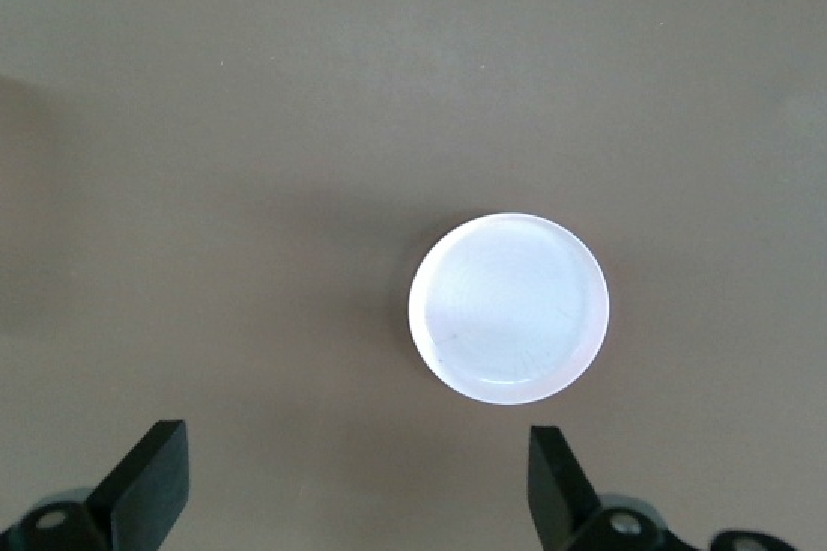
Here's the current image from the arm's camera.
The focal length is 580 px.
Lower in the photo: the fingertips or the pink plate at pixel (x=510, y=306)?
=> In the photo, the fingertips appear lower than the pink plate at pixel (x=510, y=306).
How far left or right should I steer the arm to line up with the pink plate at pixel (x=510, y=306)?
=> Looks like 11.8 cm right.
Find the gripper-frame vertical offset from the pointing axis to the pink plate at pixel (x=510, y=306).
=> Go 6.1 cm down.
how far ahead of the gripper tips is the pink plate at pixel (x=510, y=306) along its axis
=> Looks like 38.6 cm.
